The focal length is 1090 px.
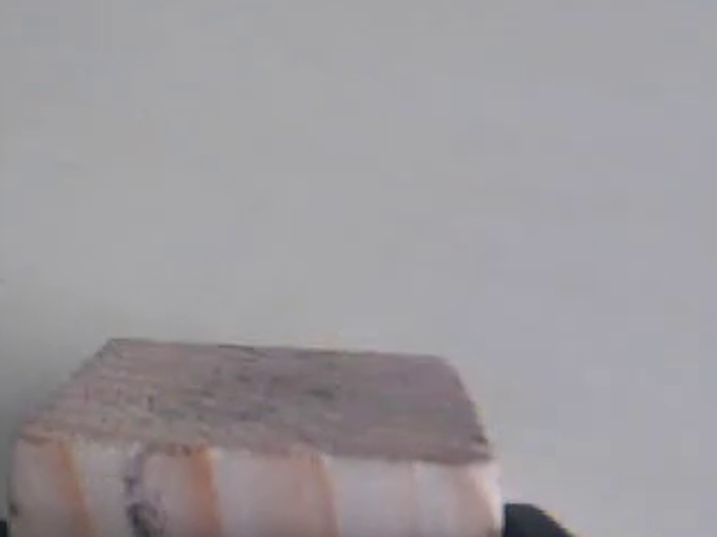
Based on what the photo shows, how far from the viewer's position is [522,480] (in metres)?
0.403

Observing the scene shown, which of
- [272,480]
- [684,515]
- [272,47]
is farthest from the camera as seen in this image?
[272,47]

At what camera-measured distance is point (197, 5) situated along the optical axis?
0.456 m

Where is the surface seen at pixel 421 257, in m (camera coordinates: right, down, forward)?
(0.024, -0.004, 0.424)

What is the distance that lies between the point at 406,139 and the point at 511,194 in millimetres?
46

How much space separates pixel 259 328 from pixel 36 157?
122 millimetres

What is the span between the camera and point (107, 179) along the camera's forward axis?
1.460ft

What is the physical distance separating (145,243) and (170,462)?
0.345 metres

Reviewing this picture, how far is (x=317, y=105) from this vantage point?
17.38 inches

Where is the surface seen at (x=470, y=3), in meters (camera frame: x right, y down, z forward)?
(0.043, -0.104, 0.443)

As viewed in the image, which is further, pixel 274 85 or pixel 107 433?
pixel 274 85

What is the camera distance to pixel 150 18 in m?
0.458

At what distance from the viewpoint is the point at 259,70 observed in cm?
44.7

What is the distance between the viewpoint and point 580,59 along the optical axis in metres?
0.433

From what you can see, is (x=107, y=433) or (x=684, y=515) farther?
(x=684, y=515)

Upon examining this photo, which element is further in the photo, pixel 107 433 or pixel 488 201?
pixel 488 201

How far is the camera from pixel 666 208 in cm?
41.8

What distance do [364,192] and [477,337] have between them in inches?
2.81

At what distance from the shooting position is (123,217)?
1.446 ft

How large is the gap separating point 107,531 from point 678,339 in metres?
0.335

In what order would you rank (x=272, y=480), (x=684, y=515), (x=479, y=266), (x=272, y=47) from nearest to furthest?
1. (x=272, y=480)
2. (x=684, y=515)
3. (x=479, y=266)
4. (x=272, y=47)

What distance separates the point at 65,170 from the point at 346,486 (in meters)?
0.371

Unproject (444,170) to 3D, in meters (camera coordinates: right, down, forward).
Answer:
(0.033, -0.038, 0.430)
